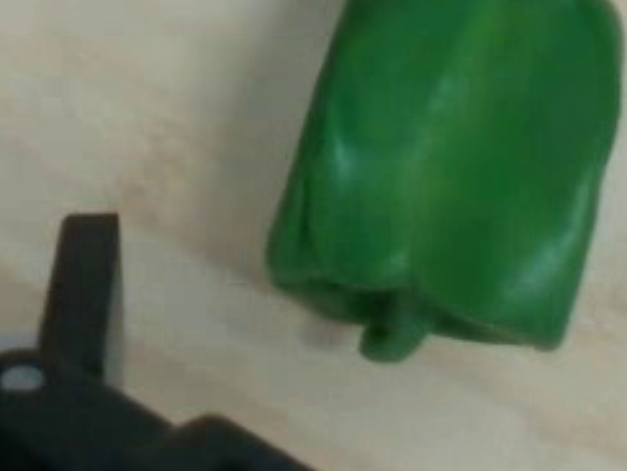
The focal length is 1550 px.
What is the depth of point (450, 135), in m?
0.303
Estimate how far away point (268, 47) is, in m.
0.365
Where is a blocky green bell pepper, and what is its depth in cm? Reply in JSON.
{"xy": [448, 142], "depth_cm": 30.3}
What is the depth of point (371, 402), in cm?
35.1
